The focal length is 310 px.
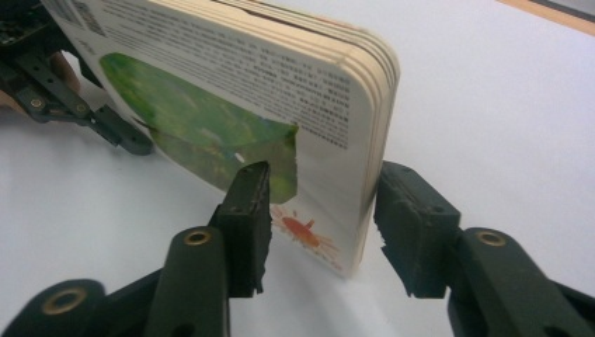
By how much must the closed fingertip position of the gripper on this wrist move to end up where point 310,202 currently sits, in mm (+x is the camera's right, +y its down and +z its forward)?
(-4, 7, 4)

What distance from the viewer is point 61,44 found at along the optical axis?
0.217 metres

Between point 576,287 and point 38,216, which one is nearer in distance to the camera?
point 576,287

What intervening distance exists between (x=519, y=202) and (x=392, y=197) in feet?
0.451

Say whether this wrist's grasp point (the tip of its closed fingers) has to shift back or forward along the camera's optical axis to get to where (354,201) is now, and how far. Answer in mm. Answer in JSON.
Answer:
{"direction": "back", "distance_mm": 20}

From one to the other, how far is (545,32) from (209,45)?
33.0 centimetres

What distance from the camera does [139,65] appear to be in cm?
13.9

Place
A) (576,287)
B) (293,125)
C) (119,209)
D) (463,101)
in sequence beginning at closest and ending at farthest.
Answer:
(293,125) → (576,287) → (119,209) → (463,101)

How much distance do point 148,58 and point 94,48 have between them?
2.78 inches

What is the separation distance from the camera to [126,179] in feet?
0.705

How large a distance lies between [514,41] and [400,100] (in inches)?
5.35

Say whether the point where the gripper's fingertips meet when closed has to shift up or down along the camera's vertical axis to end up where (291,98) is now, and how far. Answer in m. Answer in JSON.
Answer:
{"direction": "up", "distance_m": 0.025}

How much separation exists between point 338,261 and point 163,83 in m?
0.118

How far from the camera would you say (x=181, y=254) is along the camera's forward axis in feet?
0.211

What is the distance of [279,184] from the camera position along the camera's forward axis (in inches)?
4.95

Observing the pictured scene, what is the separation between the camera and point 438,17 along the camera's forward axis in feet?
1.020

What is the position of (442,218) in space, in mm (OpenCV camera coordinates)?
(34, 12, 70)

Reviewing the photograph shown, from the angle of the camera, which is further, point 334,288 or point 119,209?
point 119,209

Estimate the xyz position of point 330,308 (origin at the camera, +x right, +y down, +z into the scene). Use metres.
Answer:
(0.017, 0.069, 0.150)

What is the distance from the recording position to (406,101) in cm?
23.7

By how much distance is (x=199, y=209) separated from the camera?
19.3 cm

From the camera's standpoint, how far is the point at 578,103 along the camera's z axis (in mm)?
220

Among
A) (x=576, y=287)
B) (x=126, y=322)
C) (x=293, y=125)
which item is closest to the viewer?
(x=126, y=322)

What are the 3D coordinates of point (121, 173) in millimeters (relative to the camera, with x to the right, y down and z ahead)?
(-126, 4, 218)

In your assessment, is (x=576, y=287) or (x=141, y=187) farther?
(x=141, y=187)

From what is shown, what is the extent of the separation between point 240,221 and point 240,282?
0.016 m

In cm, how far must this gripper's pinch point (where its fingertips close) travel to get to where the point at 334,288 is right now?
7.1
